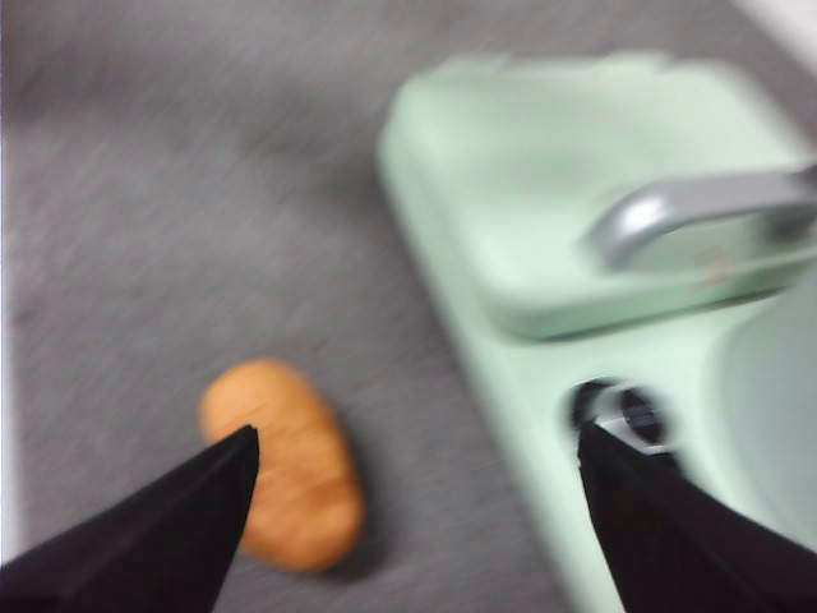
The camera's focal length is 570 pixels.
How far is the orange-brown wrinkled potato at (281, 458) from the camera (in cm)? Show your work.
Physical size ~ 9.4 cm
Opposite edges: (249, 361), (319, 569)
Size in pixels = sqrt((319 - 249)**2 + (569 - 361)**2) = 219 px
Distance = focal length * physical size / size in pixels = 570 * 9.4 / 219 = 24.5 cm
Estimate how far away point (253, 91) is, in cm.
41.6
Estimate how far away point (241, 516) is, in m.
0.112
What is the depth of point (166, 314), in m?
0.308
